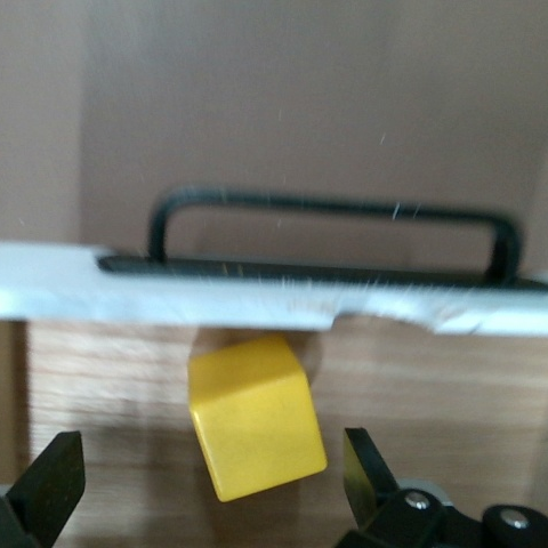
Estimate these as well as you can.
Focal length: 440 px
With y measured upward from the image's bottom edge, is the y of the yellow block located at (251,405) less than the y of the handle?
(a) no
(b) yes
(b)
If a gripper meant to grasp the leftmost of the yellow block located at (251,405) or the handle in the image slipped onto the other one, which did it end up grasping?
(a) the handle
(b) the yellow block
(a)
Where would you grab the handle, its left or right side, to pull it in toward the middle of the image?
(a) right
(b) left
(b)
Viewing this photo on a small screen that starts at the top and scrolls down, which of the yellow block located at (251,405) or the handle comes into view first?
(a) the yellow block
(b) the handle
(b)
